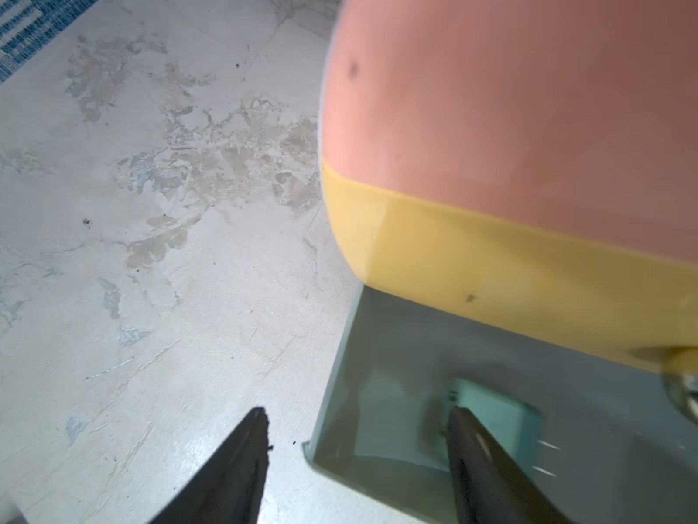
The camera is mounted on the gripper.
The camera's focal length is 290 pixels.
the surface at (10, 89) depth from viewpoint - 36.7 centimetres
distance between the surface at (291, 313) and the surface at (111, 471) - 16.6 centimetres
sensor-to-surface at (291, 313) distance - 24.0 centimetres
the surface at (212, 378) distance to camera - 23.3 centimetres
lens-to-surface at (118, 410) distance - 23.5 centimetres
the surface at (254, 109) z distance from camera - 31.2 centimetres
